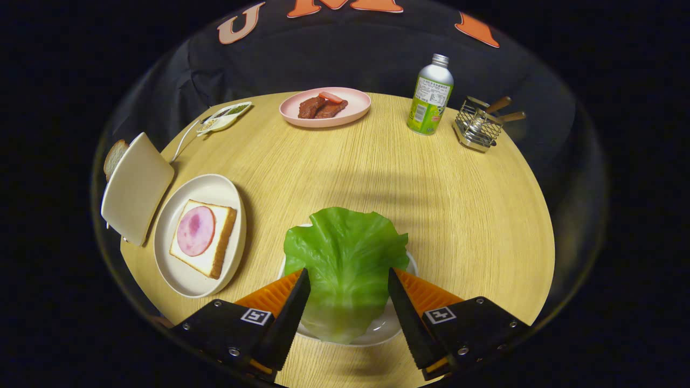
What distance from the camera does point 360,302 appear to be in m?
0.123

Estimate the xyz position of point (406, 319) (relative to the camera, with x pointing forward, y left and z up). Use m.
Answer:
(0.077, -0.033, -0.080)

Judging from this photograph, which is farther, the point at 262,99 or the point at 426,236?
the point at 262,99

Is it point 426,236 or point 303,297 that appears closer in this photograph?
point 303,297

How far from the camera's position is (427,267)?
6.81 inches

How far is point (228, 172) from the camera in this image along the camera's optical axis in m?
0.262

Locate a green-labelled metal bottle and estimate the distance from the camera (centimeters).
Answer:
(429, 96), 20.3 centimeters

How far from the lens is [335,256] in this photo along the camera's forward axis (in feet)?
0.462

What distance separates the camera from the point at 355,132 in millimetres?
294

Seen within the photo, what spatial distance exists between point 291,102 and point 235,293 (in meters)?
0.453

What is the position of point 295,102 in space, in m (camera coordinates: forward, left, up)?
(0.360, 0.134, 0.280)

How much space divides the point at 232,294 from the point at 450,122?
53.0cm

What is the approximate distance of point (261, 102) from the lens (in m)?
0.422

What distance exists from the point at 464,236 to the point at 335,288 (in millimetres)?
174

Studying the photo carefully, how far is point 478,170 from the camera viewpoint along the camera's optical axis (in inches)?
9.54

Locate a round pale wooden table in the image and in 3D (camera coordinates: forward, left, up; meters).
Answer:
[345,161], at (0.259, 0.006, 0.067)

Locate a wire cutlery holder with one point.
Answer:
[477, 128]

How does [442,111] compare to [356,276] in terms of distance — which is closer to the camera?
[356,276]

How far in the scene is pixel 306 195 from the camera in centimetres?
23.1

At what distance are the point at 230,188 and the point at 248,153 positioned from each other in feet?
0.382
